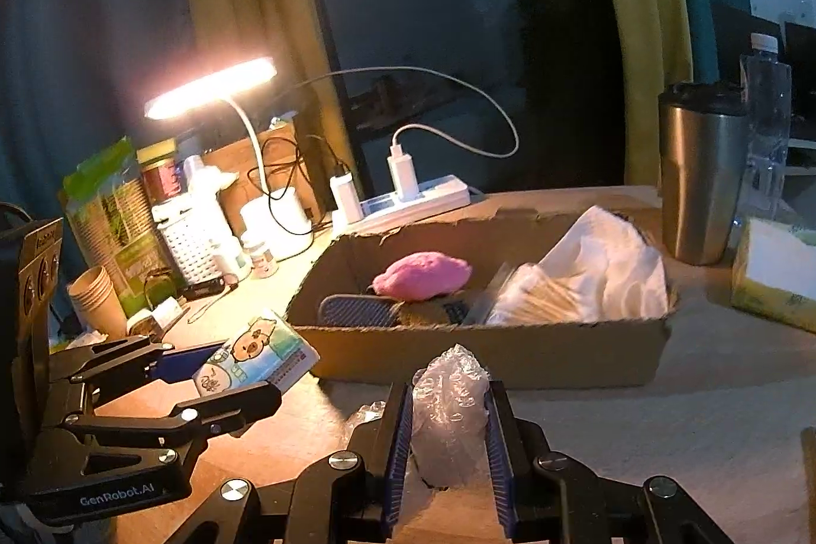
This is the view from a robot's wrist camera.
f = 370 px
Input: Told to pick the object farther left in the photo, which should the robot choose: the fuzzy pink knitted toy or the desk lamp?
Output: the desk lamp
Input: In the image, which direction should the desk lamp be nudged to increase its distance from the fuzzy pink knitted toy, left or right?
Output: left
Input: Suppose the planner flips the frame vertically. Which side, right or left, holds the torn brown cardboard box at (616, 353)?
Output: right
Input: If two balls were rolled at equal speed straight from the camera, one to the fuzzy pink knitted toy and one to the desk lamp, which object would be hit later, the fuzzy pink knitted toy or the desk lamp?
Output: the desk lamp
